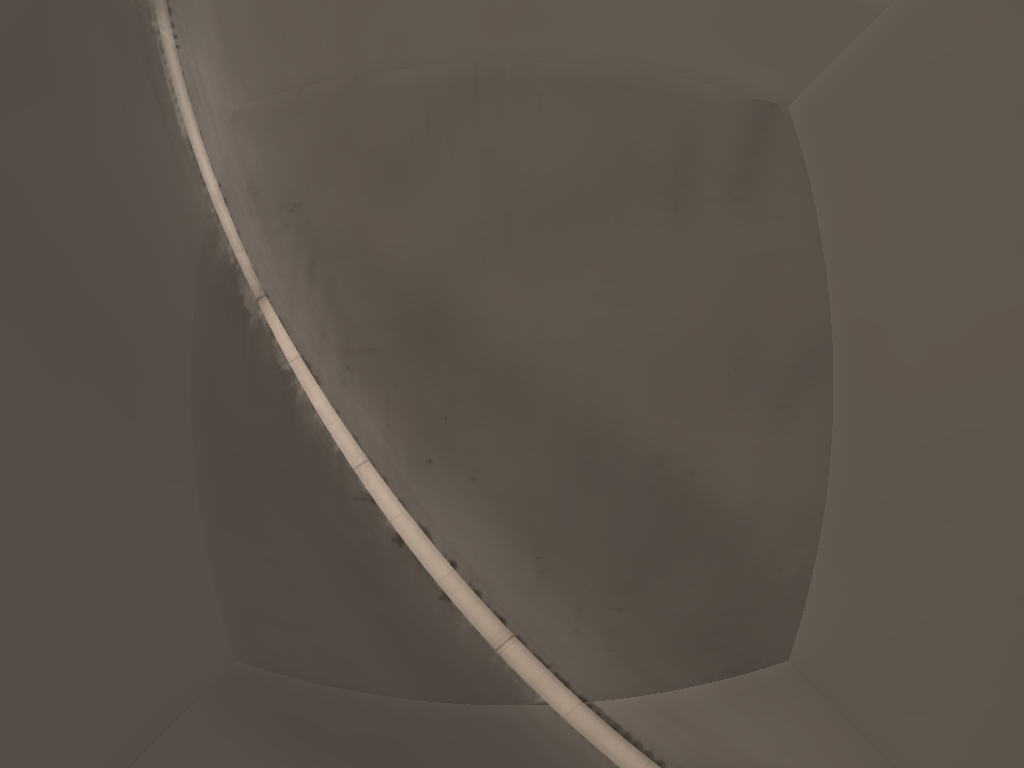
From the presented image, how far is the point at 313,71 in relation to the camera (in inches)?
5.01

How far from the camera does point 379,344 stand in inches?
10.84

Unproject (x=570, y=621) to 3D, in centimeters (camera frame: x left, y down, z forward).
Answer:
(-5.0, 20.4, 30.9)

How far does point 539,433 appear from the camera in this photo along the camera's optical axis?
0.15 metres

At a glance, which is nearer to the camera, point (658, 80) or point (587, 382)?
point (658, 80)

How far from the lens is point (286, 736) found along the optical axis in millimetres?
22

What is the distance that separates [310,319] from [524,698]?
0.60 meters

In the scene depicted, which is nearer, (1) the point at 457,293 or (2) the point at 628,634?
(1) the point at 457,293

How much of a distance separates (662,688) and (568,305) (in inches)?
11.23

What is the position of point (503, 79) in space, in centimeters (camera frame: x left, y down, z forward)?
(0.2, -6.2, 6.7)

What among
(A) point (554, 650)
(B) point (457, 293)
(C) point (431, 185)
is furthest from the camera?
(A) point (554, 650)

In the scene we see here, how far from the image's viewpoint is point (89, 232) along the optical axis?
3.4 centimetres

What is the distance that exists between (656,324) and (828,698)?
0.15m

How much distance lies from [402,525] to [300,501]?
1.50 m

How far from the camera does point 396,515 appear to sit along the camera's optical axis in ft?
4.94

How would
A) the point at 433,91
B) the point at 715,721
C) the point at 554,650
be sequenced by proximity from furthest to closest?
1. the point at 554,650
2. the point at 715,721
3. the point at 433,91

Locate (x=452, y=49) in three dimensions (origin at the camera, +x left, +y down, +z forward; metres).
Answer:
(0.014, -0.076, 0.071)

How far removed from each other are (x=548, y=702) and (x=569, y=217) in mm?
1390

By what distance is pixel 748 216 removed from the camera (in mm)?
49

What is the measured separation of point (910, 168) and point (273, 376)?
1.240 feet

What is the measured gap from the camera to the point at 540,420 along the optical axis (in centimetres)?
14.1

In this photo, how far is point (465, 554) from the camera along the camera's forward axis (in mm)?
647

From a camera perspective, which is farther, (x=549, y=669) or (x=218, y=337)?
(x=549, y=669)
